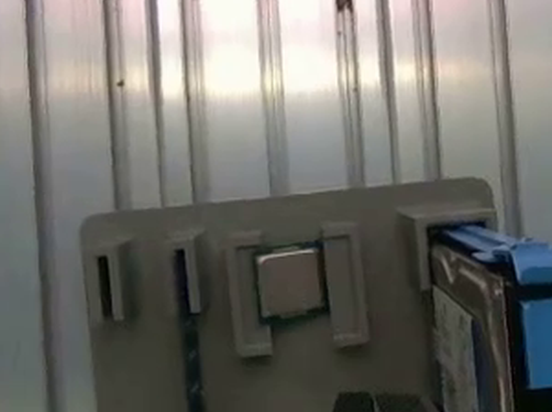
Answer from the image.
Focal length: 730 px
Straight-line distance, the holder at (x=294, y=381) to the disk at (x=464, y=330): 4.7 inches.
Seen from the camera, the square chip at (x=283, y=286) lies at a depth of 14.1 inches.
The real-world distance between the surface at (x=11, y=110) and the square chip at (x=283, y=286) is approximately 6.5 inches.
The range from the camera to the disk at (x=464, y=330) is 10.9 inches.
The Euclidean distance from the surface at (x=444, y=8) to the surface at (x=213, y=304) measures 7.6 inches.
